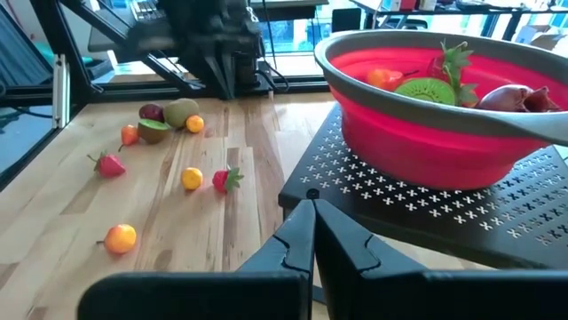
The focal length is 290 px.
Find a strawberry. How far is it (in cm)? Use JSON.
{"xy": [227, 177], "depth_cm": 40.2}
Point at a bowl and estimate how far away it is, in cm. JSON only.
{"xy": [445, 147], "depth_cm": 16.9}
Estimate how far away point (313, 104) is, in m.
0.652
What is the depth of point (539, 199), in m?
0.210
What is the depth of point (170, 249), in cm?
33.2
